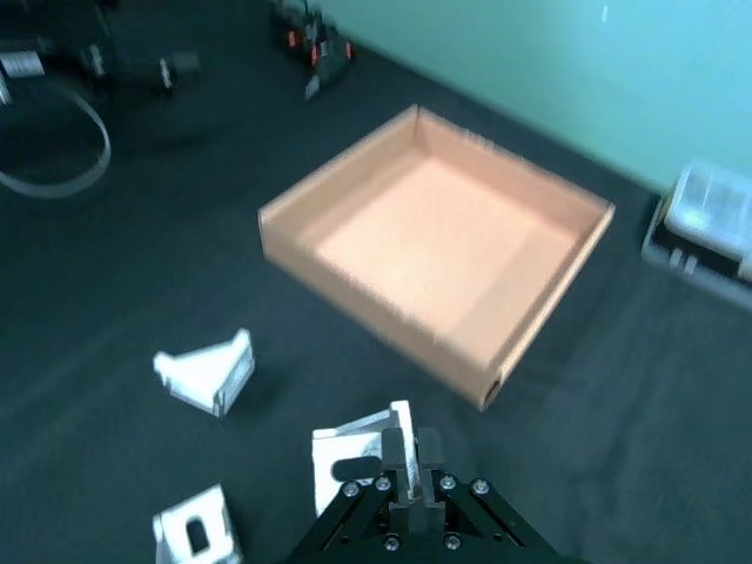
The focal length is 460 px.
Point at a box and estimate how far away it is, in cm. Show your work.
Pixel: (435, 235)
Endpoints: (329, 162), (550, 310)
Span in the image = √((550 − 329)² + (310 − 162)²) = 266 px
Actual span ≈ 20.4 cm
Depth = focal length × actual span ÷ span in the image = 460 × 20.4 ÷ 266 = 35.3 cm
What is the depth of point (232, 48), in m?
0.550
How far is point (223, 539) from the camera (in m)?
0.204
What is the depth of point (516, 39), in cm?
73.6
